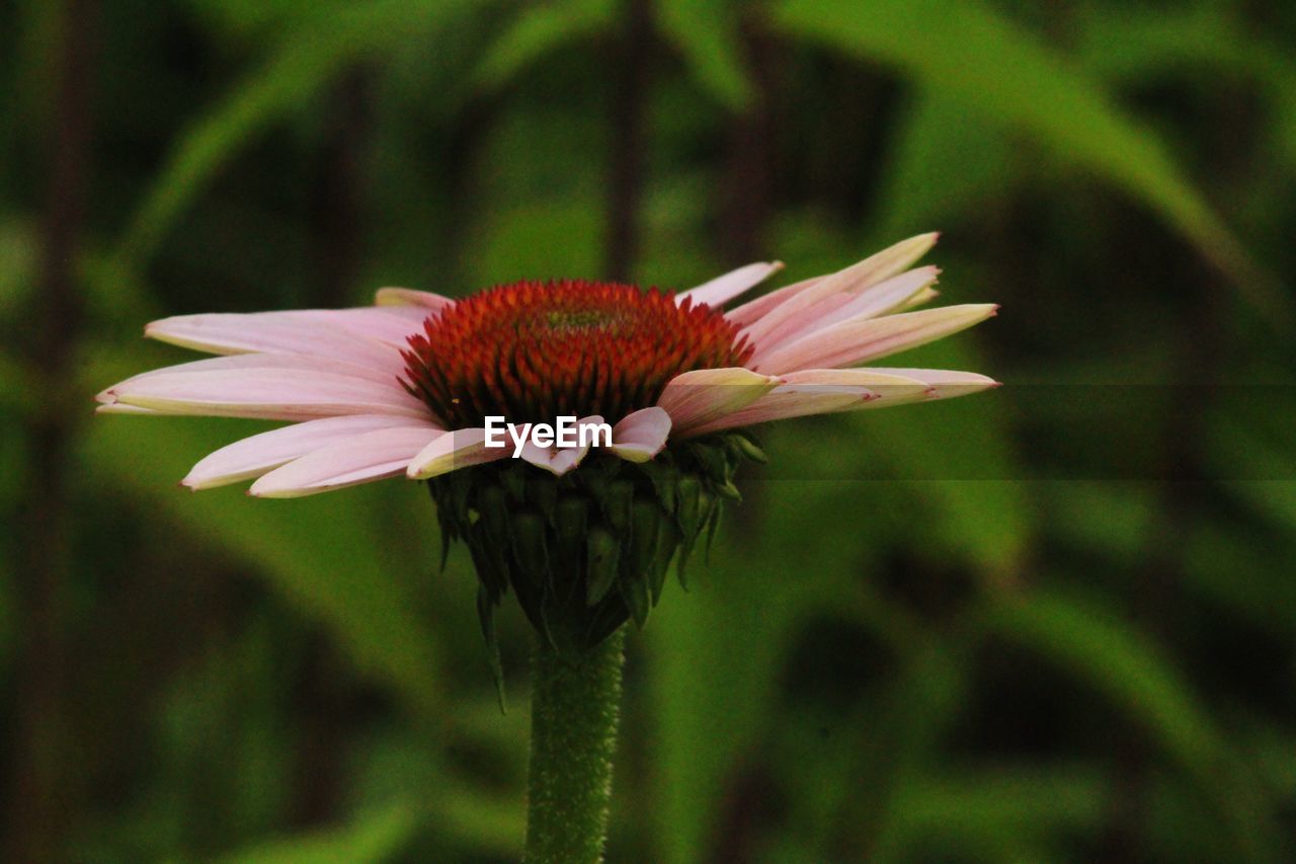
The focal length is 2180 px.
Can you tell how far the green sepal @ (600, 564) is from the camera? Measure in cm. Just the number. 21.3
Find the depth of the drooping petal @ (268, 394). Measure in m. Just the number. 0.220
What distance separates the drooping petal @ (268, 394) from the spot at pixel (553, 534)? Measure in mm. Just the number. 32
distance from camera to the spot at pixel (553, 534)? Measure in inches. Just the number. 8.6
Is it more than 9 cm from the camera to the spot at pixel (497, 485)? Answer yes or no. yes
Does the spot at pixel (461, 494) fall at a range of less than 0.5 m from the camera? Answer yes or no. yes
